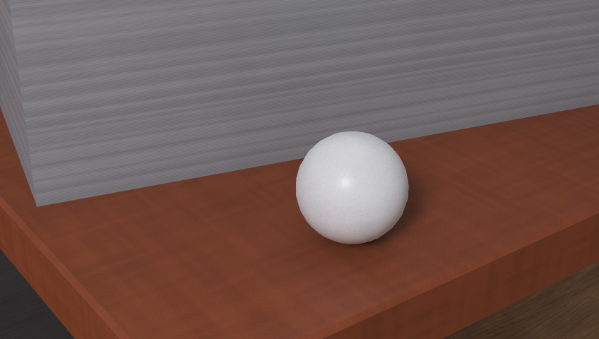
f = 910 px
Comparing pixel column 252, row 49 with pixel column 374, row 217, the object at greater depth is pixel column 252, row 49.
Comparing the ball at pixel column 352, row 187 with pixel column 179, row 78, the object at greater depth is pixel column 179, row 78.
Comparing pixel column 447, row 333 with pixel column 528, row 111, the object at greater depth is pixel column 528, row 111.
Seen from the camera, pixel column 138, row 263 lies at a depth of 33.8 centimeters.
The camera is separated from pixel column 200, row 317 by 30.9 centimeters.
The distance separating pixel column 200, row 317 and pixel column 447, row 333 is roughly 9.8 centimeters.
